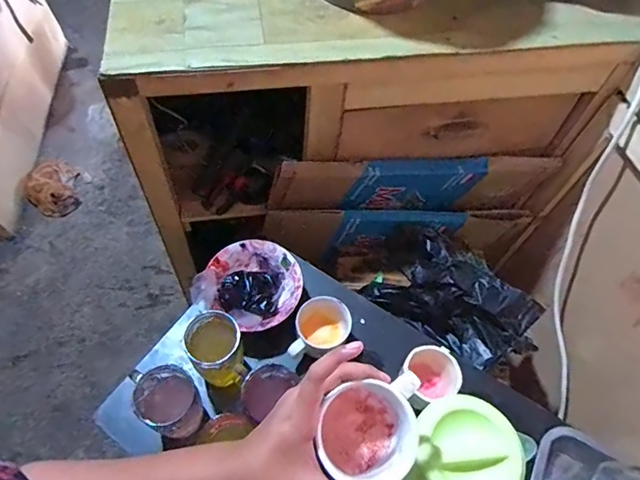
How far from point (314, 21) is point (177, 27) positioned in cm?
20.5

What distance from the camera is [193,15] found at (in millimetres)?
674

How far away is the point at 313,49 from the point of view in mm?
643

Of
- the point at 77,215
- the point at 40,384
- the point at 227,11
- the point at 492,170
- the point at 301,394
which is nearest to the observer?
the point at 301,394

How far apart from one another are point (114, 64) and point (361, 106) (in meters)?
0.361

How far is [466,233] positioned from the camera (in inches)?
36.66

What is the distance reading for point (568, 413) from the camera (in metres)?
0.944

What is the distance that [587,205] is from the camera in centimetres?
85.2

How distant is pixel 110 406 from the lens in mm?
660

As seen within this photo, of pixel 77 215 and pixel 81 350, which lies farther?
pixel 77 215

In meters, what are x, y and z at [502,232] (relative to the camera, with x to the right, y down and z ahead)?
(0.374, -0.016, 0.958)

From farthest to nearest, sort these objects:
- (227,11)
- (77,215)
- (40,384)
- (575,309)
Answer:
(77,215) → (40,384) → (575,309) → (227,11)

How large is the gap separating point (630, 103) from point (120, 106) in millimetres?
762

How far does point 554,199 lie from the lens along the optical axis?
3.054ft

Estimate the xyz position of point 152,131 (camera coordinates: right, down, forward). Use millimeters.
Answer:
(-258, -167, 686)

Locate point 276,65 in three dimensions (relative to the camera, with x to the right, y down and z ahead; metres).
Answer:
(-0.061, -0.242, 0.630)

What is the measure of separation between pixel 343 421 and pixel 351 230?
0.512 meters

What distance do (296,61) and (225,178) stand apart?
341 mm

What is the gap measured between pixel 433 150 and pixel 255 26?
0.367m

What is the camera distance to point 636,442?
818 mm

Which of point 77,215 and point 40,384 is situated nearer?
point 40,384

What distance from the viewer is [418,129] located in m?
0.774

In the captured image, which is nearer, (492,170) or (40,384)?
(492,170)
